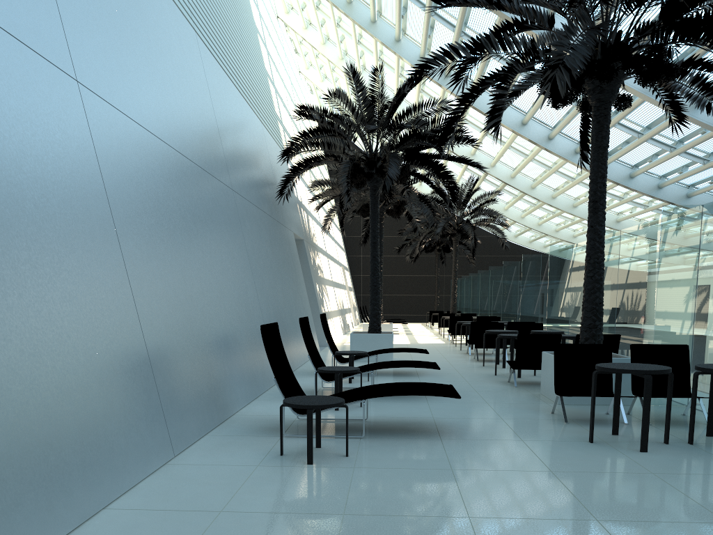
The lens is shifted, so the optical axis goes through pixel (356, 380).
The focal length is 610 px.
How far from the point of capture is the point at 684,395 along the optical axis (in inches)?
290

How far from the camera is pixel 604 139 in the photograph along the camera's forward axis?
8.31 meters

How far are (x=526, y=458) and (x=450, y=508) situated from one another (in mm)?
1626

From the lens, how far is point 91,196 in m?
4.88

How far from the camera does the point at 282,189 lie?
13752mm

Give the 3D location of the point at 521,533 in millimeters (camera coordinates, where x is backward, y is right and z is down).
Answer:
(-3687, 1000, 931)

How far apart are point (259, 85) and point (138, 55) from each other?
9.81 meters

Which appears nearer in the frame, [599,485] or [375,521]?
[375,521]

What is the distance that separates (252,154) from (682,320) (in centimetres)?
876

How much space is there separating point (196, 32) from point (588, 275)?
24.0ft

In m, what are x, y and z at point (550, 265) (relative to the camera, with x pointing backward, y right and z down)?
(-13.56, 4.33, -2.56)

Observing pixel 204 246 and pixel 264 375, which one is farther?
pixel 264 375

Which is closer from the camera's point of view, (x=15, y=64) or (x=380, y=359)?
(x=15, y=64)

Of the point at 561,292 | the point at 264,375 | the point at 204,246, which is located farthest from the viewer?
the point at 561,292

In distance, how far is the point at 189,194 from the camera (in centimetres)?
757

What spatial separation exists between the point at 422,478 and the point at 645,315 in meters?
6.51

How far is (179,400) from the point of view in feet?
19.1

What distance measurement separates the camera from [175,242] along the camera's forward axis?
665 cm

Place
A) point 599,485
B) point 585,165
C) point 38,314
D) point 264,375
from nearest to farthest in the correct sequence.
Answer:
point 38,314 → point 599,485 → point 264,375 → point 585,165

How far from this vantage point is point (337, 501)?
168 inches

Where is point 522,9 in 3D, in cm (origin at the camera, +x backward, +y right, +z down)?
(-795, 217, -486)

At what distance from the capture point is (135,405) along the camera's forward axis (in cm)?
488

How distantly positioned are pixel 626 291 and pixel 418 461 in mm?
6862
